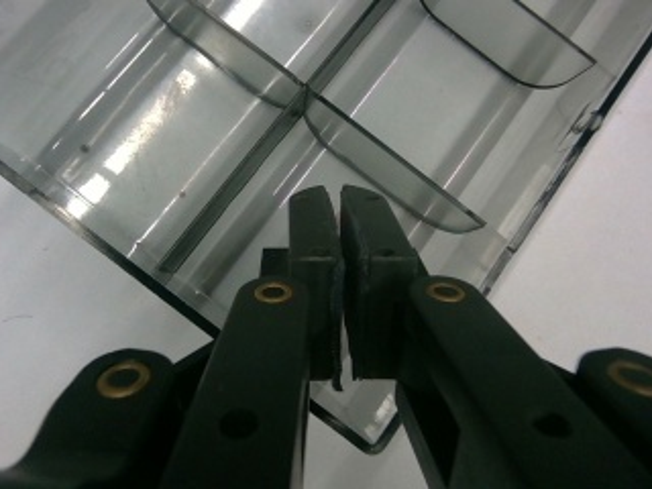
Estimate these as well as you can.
In camera coordinates, the surface at [200, 92] has a depth of 134 mm.
The distance between the lens and the surface at [479, 192] is 146 mm.
Measured from the camera, the surface at [437, 424] is 73 mm away.
